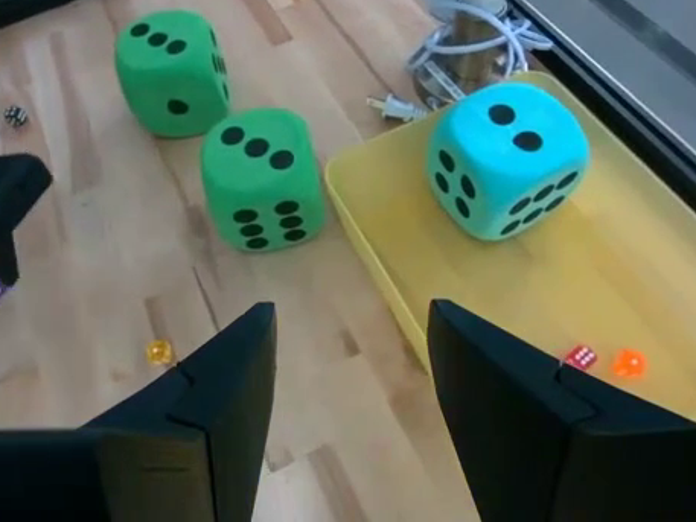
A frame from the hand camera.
The lateral move that lines the hand up with the tiny red die is 16.4 centimeters to the right.
The forward distance from the fingertips along the gripper's axis to the tiny red die is 18.6 centimeters.
The left/right displacement of the yellow tray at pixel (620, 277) relative to the tool tip is 20.8 centimeters to the right.
Along the gripper's pointing direction, the yellow tray lies ahead of the fingertips by 23.0 centimeters.
